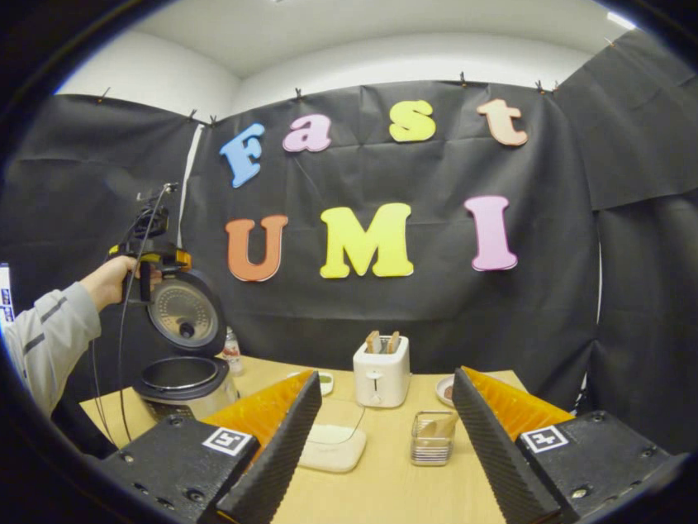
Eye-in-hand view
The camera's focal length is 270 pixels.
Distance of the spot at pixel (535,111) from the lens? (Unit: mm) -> 819 mm.
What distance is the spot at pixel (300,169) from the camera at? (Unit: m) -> 1.087 m.
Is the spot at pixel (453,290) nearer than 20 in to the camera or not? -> No.
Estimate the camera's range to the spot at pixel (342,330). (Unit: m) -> 0.991 m.
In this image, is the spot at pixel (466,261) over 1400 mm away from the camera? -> No.
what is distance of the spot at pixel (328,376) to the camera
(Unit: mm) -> 788 mm.
